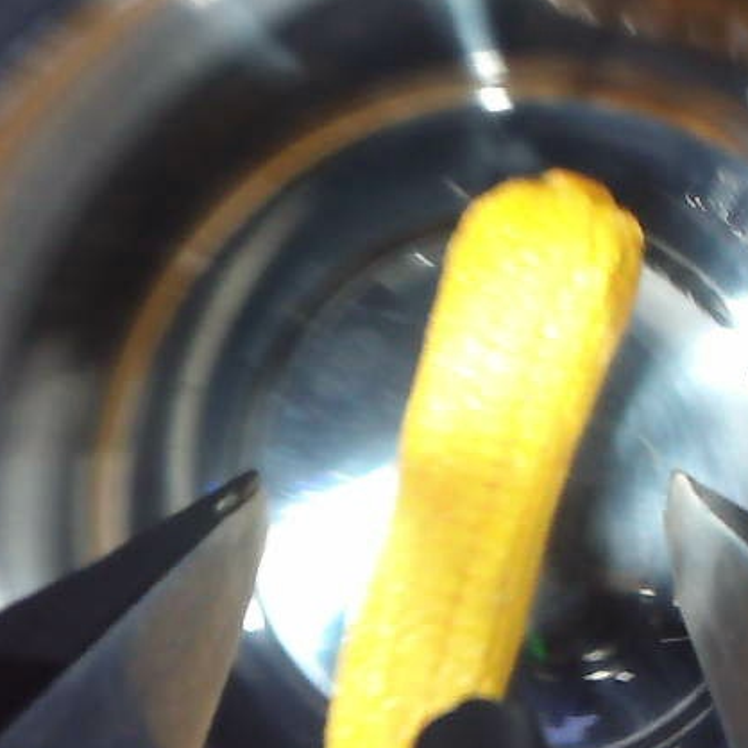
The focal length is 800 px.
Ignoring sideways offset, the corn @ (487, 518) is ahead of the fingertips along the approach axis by 0.4 inches.
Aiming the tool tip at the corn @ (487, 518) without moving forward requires 0.2 inches to the right and 0.5 inches down.
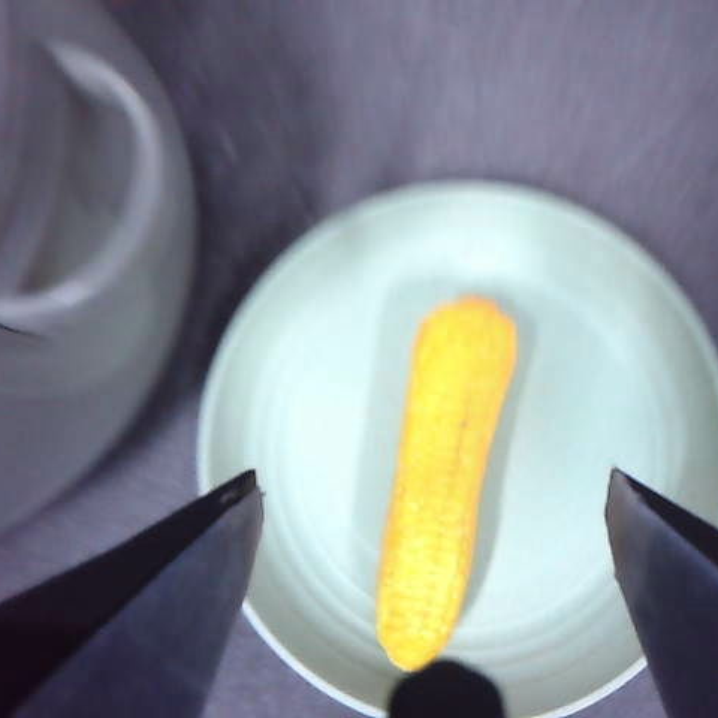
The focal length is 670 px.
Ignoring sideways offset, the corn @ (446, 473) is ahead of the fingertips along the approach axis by 3.6 inches.
